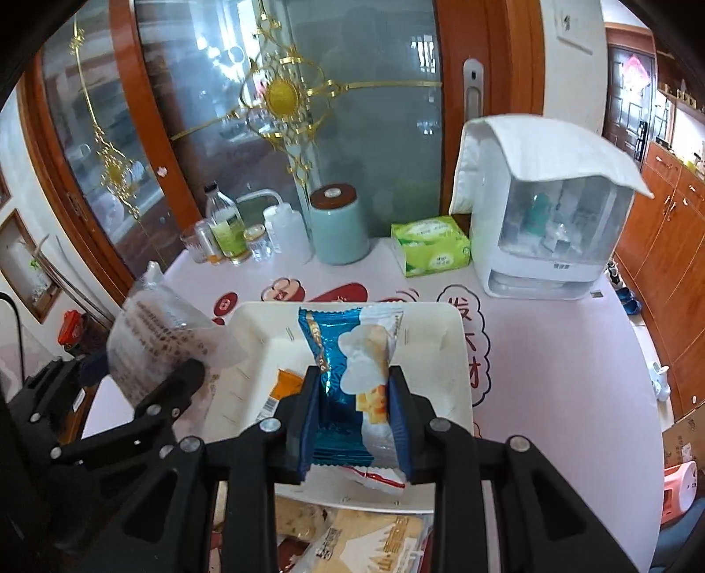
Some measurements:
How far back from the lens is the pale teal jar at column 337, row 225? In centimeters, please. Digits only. 46.5
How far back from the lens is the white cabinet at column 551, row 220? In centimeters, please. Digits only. 30.9
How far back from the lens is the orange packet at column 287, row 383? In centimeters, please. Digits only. 36.1
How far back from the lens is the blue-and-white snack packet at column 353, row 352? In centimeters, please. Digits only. 11.1
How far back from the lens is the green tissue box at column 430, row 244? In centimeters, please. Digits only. 44.8
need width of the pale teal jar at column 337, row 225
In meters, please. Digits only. 0.103
